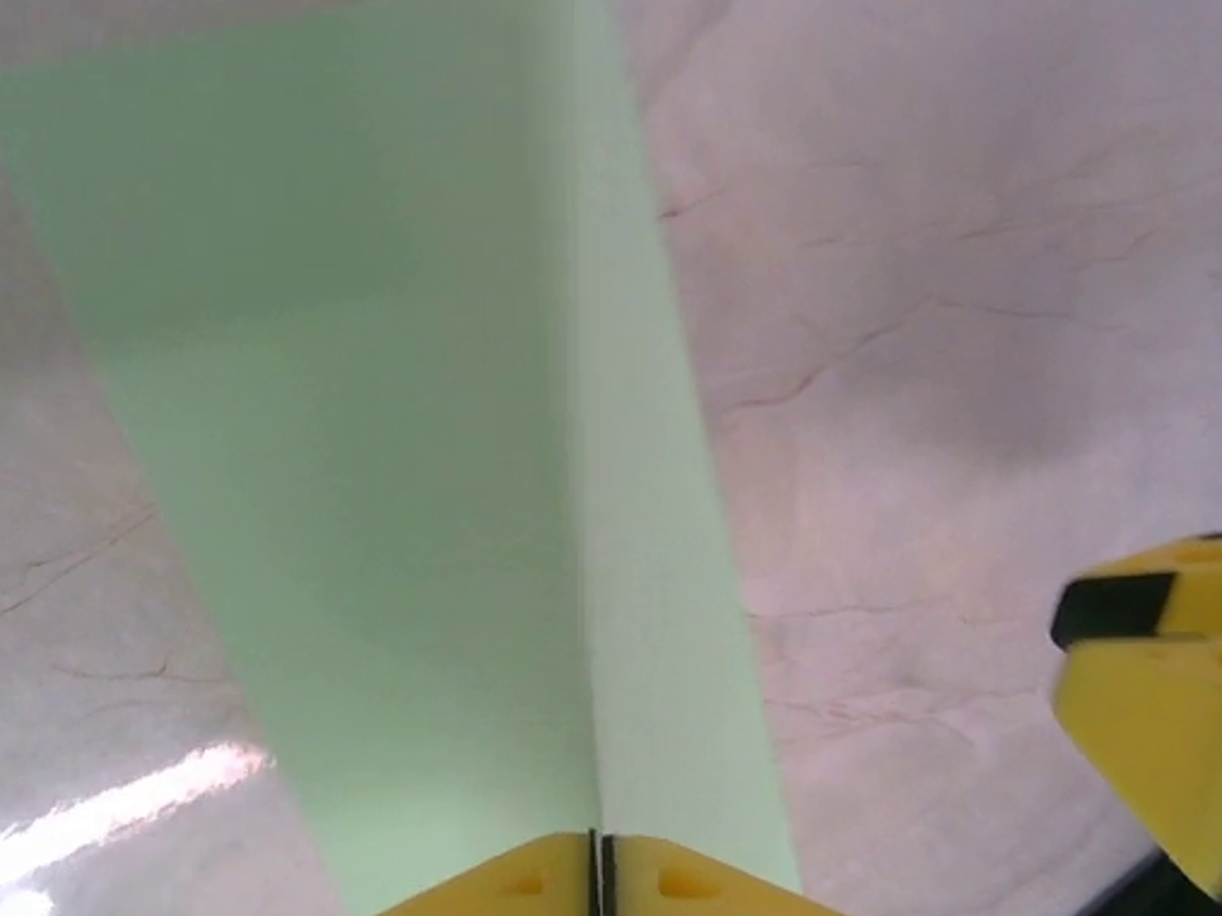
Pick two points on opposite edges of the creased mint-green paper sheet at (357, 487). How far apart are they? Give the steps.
Physical size ≈ 10.8 cm
Opposite edges: (172, 530), (695, 409)
Size in pixels = √((695 - 172)² + (530 - 409)²) = 537 px
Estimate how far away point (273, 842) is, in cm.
17.7
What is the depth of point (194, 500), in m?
0.16
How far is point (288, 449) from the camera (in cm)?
16.2
